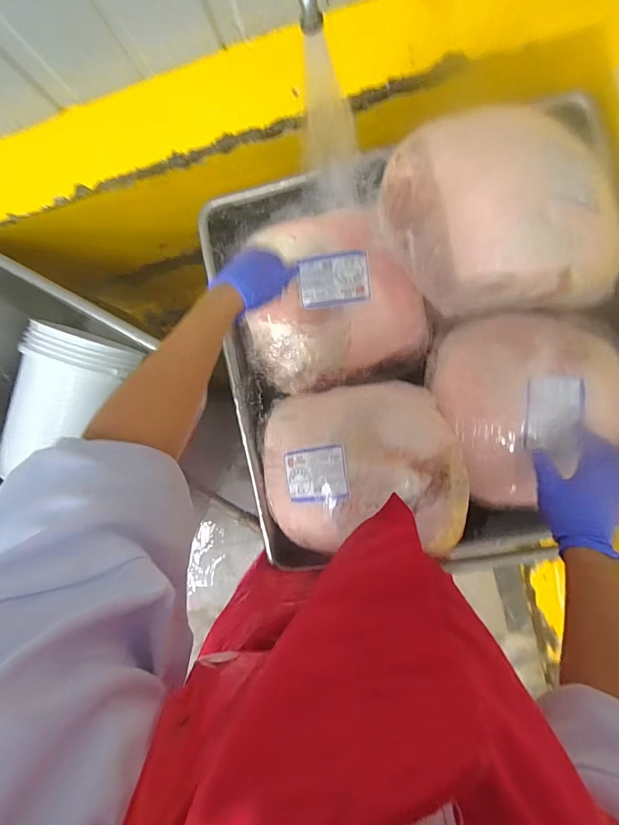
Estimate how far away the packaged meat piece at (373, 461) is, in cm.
60.4
